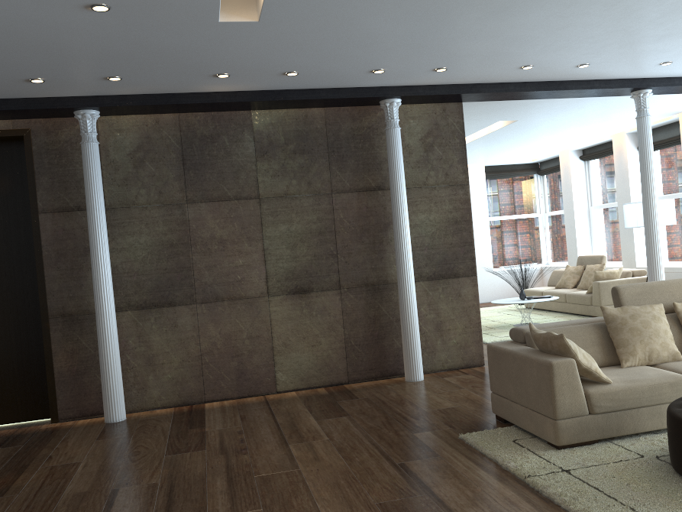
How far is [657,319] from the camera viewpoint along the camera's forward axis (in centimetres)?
493

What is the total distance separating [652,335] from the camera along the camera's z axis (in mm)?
4826

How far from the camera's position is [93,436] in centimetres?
585

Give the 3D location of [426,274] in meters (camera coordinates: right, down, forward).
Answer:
(0.92, 0.20, 7.27)

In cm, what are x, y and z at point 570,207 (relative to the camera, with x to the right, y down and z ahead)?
(462, -98, 1354)

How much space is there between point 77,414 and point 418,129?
4.48 metres

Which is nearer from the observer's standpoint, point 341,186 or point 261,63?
point 261,63

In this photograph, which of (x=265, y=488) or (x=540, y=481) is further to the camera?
(x=265, y=488)

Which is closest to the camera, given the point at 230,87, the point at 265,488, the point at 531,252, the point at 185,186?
the point at 265,488

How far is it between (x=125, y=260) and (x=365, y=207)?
2472 millimetres

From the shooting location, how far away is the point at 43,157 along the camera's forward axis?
653 centimetres

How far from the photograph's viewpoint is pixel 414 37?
17.2 feet

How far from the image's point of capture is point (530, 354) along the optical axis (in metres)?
4.56

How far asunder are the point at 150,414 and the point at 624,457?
4.33m

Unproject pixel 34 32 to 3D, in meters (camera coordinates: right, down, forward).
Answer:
(-2.00, -1.46, 4.49)

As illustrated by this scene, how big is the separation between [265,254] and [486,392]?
8.43 feet

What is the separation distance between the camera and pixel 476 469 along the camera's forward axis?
4.09m

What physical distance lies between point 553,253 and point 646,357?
10.6 metres

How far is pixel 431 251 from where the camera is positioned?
729cm

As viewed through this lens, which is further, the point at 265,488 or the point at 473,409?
the point at 473,409

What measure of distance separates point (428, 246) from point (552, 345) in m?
3.02

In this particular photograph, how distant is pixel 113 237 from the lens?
664 centimetres

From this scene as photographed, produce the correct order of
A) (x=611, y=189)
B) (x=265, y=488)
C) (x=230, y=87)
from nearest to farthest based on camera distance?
(x=265, y=488) → (x=230, y=87) → (x=611, y=189)
